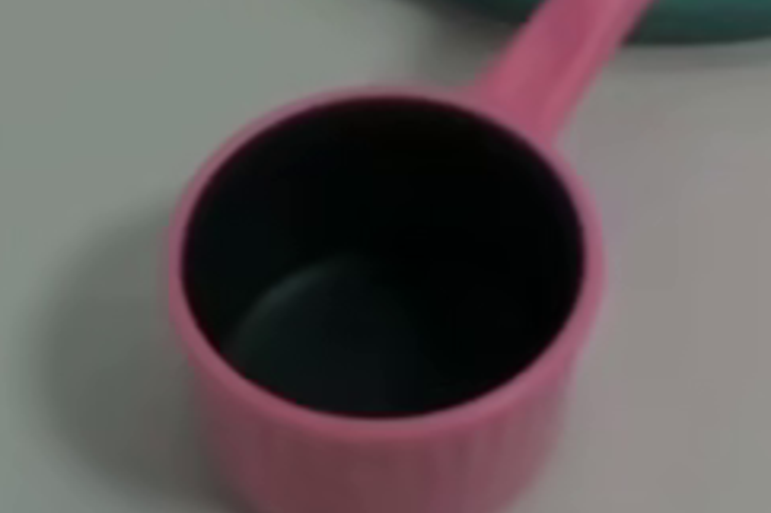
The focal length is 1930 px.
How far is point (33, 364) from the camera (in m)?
0.46
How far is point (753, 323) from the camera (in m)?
0.45
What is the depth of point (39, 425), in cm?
44.9
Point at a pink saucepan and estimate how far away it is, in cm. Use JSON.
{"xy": [383, 253], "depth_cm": 44.5}
